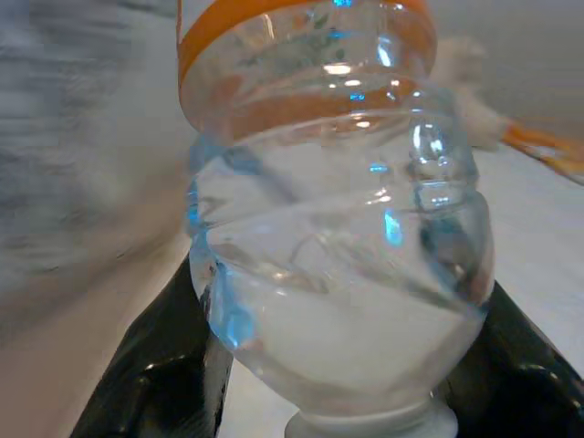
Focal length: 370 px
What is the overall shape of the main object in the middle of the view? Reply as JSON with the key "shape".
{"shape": "rounded cylinder that narrows toward the bottom of the photo"}

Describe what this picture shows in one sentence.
A clear plastic bottle with an orange band is seen close up between two black gripper fingers, with a blurry pale surface behind it.

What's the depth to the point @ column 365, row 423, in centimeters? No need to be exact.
6 cm

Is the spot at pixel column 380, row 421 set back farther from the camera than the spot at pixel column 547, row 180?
nope

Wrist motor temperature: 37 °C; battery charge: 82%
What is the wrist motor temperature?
37 °C

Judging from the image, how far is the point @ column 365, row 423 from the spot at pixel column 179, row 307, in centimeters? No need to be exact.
4 cm

